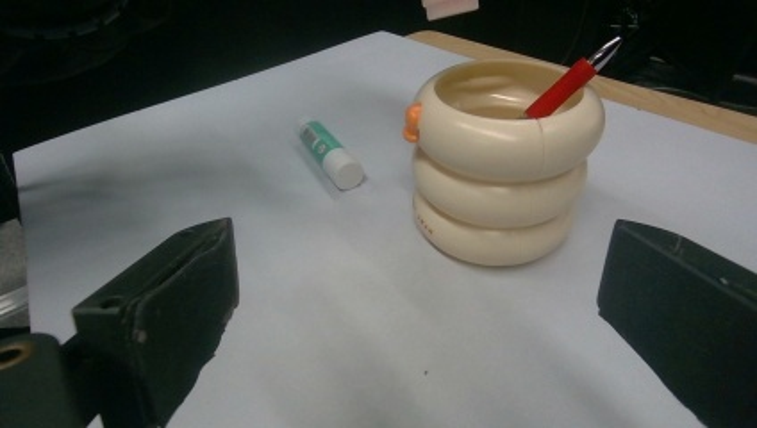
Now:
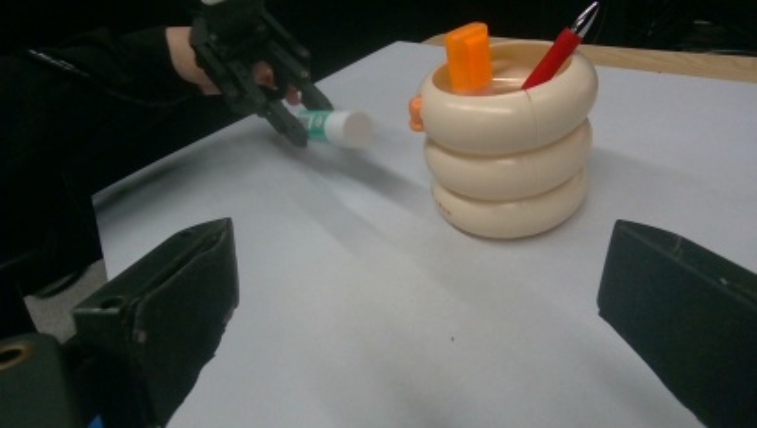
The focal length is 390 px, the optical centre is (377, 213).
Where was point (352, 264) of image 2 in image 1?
[321, 274]
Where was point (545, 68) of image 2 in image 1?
[555, 97]
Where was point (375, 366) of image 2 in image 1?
[341, 395]
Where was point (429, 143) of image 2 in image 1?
[420, 155]
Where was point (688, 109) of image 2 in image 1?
[664, 151]
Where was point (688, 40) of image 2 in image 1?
[643, 73]
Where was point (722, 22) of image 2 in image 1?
[673, 62]
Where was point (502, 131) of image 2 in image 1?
[506, 159]
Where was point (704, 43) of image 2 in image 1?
[656, 79]
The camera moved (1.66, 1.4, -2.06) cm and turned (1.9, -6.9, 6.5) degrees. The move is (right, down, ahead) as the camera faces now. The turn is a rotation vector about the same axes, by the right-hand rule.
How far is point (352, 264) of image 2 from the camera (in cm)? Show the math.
Same point in image 1: (321, 274)
Lens distortion: small
With the camera's turn undone = (321, 274) rotated by (-1.9, 6.9, -6.5) degrees = (376, 290)
Parallax in y = 290 - 264 = 26 px
Pixels from centre = 290 - 213 = 77 px
Depth = (focal length * move down - pixels from centre * move ahead) / parallax = (390 * 1.4 - 77 * (-2.06)) / 26 = (546 - (-158.62)) / 26 = 704.62 / 26 = 27.1 cm
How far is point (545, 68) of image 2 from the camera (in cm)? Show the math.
Same point in image 1: (555, 97)
Lens distortion: small
With the camera's turn undone = (555, 97) rotated by (-1.9, 6.9, -6.5) degrees = (598, 81)
Parallax in x = 598 - 545 = 53 px
Pixels from centre = 598 - 377 = 221 px
Depth = (focal length * move right - pixels from centre * move ahead) / parallax = (390 * 1.66 - 221 * (-2.06)) / 53 = (647.4 - (-455.26)) / 53 = 1102.66 / 53 = 20.8 cm
